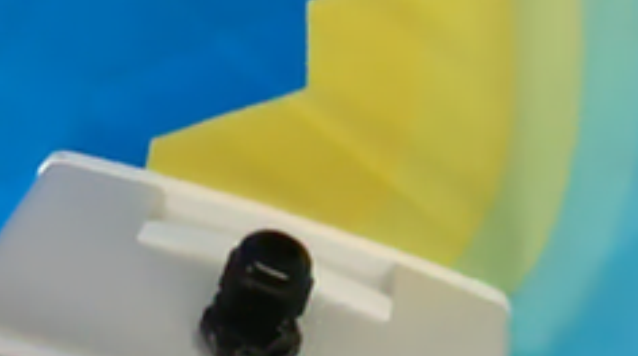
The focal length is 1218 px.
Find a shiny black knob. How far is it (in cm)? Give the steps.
Pixel: (261, 295)
Endpoints: (217, 287), (302, 316)
Apparent span = √((302 - 217)² + (316 - 287)²) = 90 px
True span ≈ 2.6 cm
Depth = focal length · true span / apparent span = 1218 · 2.6 / 90 = 35.2 cm
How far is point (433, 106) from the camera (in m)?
0.394
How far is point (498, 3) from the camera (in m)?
0.373
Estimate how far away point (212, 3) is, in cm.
39.2
